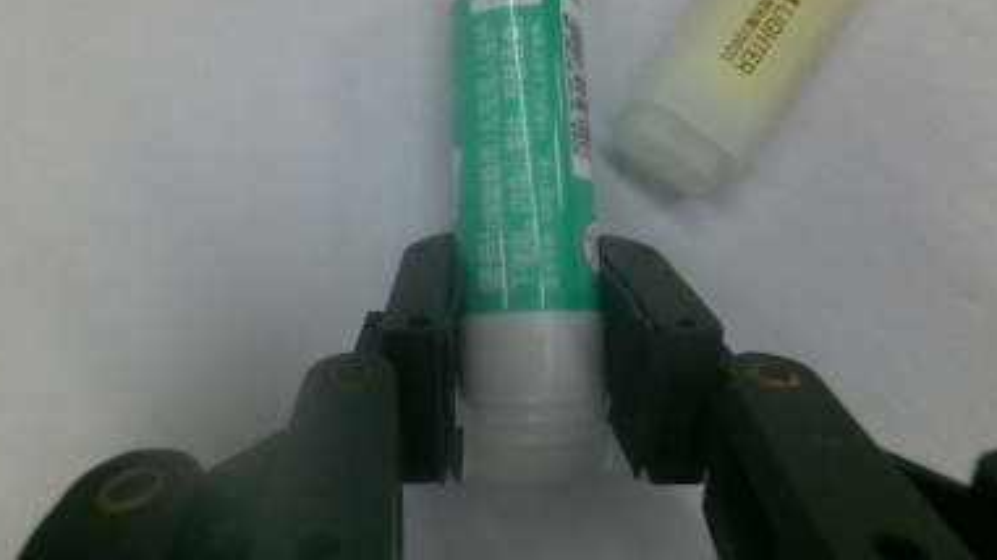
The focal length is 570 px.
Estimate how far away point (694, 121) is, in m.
0.11
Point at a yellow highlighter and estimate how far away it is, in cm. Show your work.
Position in the image: (744, 51)
Opposite edges: (694, 6), (801, 77)
Span in the image = √((801 − 694)² + (77 − 6)²) = 128 px
Actual span ≈ 2.5 cm
Distance = focal length × actual span / span in the image = 570 × 2.5 / 128 = 11.1 cm
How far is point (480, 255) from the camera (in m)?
0.08
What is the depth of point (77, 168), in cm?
11.8
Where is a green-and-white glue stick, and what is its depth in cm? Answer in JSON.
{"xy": [524, 231], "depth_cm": 8.2}
